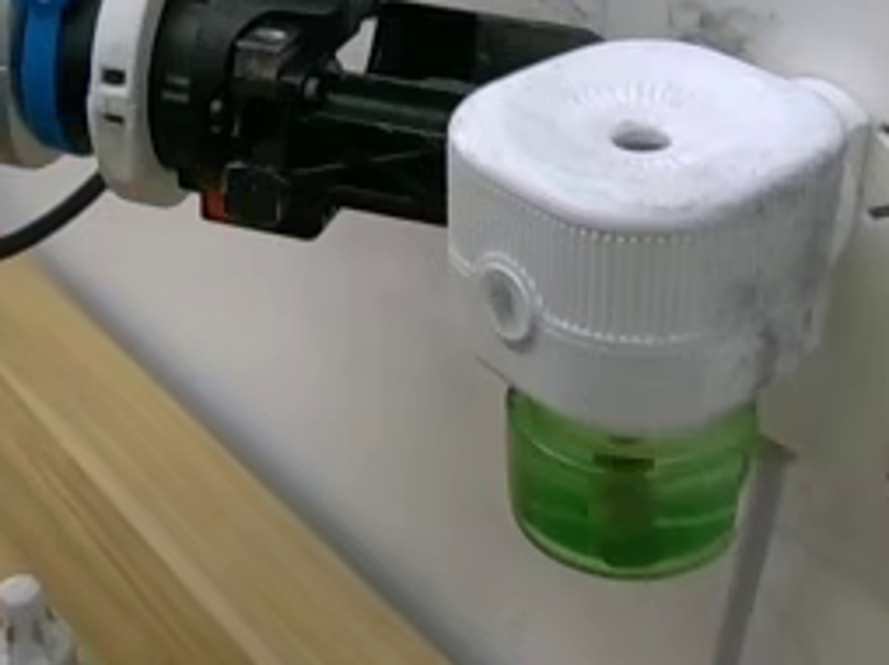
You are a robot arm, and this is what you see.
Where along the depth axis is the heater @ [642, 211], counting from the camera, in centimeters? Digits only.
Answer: 19.6
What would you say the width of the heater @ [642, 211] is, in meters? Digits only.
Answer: 0.063
